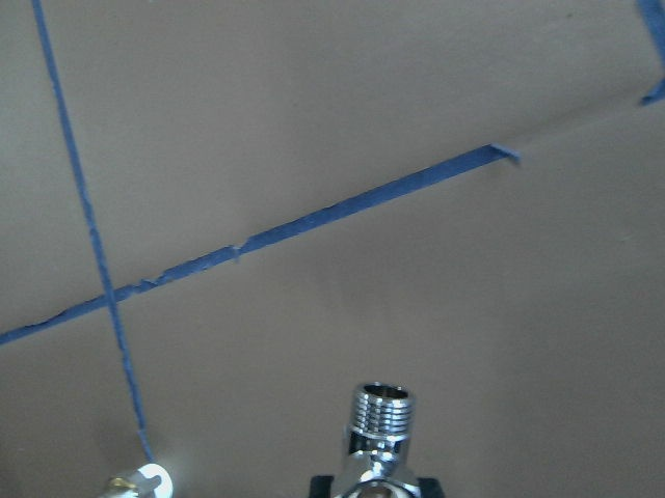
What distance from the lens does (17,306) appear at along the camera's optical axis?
442mm

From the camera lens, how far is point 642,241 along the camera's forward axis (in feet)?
0.792

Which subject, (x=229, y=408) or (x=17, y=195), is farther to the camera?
(x=17, y=195)

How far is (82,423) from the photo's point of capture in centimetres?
41.0

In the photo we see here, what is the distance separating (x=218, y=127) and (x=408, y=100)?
0.458ft

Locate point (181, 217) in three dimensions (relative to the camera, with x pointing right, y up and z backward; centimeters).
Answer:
(-11.4, 2.3, -36.1)

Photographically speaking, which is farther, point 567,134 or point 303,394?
point 303,394

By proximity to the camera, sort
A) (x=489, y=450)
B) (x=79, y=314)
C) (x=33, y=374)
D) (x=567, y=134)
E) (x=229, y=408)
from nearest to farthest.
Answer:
(x=567, y=134) → (x=489, y=450) → (x=229, y=408) → (x=79, y=314) → (x=33, y=374)

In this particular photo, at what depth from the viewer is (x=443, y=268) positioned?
0.282 meters

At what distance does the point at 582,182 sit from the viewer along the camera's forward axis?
0.252 metres

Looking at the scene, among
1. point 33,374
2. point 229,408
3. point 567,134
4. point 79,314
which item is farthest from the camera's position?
point 33,374

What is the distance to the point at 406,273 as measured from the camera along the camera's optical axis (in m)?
0.291

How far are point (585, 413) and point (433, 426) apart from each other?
3.26 inches

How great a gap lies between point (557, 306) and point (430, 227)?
0.265 ft

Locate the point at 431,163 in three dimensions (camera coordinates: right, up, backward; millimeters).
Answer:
(58, 50, -284)

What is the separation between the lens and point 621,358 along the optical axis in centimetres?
24.7

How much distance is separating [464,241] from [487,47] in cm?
11.0

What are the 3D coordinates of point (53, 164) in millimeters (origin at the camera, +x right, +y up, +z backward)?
(-244, 72, -417)

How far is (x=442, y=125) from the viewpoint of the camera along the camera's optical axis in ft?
0.921

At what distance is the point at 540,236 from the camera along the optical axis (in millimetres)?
261

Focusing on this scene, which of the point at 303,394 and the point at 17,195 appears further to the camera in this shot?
the point at 17,195

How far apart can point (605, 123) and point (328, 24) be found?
17.5 cm

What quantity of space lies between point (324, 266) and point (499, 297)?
10.9 cm
